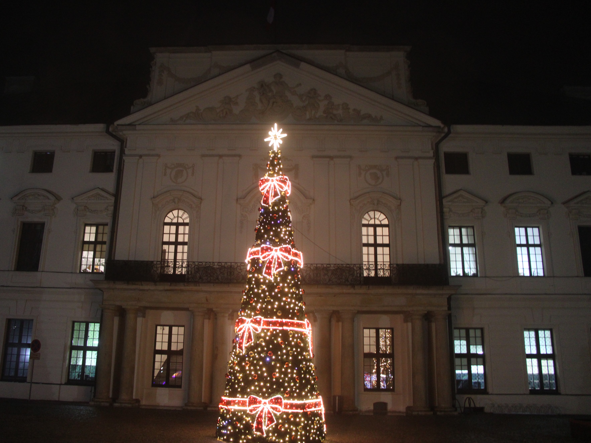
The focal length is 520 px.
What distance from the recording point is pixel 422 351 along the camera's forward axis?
56.0ft

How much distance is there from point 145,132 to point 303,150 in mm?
6094

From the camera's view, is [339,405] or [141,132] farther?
[141,132]

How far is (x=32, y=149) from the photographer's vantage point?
20731 millimetres

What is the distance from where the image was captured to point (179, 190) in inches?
757

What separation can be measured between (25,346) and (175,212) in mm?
7267

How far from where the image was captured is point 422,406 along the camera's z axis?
54.9 feet

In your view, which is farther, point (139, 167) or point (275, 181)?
point (139, 167)

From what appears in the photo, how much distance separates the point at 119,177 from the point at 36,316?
19.5 ft

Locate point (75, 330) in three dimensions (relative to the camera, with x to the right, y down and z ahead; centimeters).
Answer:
(-807, 401, 1895)

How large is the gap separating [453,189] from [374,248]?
154 inches

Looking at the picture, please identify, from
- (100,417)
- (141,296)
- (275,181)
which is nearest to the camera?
(275,181)

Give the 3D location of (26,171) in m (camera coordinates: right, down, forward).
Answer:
(-10.65, -1.97, 20.50)

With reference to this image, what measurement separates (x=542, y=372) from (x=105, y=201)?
17.0 meters

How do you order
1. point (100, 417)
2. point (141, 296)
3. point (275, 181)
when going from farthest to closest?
point (141, 296) > point (100, 417) > point (275, 181)

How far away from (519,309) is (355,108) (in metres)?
9.50

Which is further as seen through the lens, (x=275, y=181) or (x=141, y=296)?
(x=141, y=296)

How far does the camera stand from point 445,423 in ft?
48.5

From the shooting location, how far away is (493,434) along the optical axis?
12861mm

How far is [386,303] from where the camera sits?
56.6ft

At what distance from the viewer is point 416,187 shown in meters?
19.2

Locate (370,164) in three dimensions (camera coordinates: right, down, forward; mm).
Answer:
(2840, -2153, 19485)

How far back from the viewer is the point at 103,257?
63.6ft
